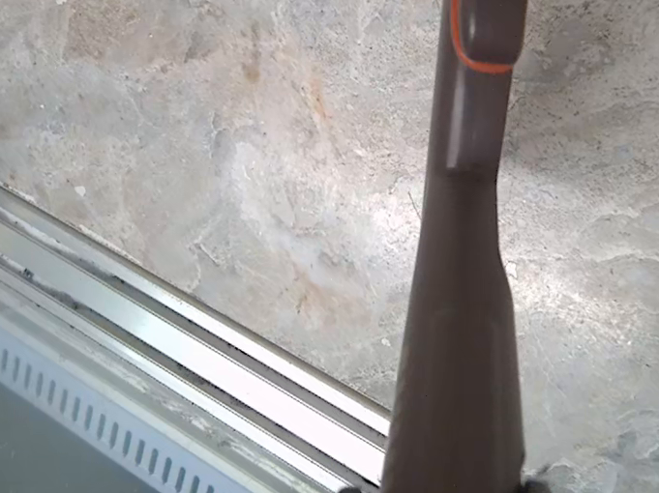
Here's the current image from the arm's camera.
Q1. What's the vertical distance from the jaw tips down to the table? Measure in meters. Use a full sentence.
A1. The tool tip's height over the table is 0.224 meters.

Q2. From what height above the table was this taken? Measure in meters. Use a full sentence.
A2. The camera is 0.303 meters above the table.

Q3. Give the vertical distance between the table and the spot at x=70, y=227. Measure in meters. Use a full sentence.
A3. The spot at x=70, y=227 is 0.000 meters above the table.

